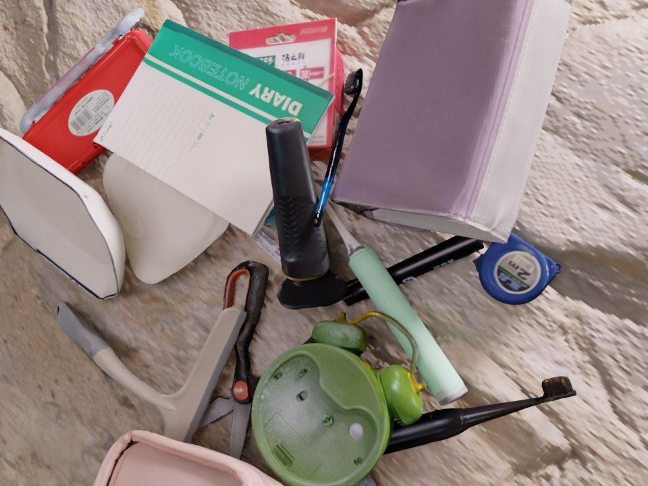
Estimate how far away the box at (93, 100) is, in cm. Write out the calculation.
Opposite edges: (144, 15), (23, 138)
Real size across the view ≈ 20.5 cm
Apparent size = √((144 − 23)² + (138 − 15)²) = 173 px
Focal length ≈ 620 px
Depth = focal length × real size / apparent size = 620 × 20.5 / 173 = 73.5 cm
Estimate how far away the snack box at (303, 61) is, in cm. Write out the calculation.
Opposite edges: (313, 20), (313, 161)
Real size across the view ≈ 13.8 cm
Apparent size = 161 − 20 = 141 px
Depth = focal length × real size / apparent size = 620 × 13.8 / 141 = 60.7 cm
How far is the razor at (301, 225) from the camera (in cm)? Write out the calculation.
Opposite edges: (298, 121), (312, 307)
Real size across the view ≈ 16.4 cm
Apparent size = √((312 − 298)² + (307 − 121)²) = 187 px
Depth = focal length × real size / apparent size = 620 × 16.4 / 187 = 54.4 cm
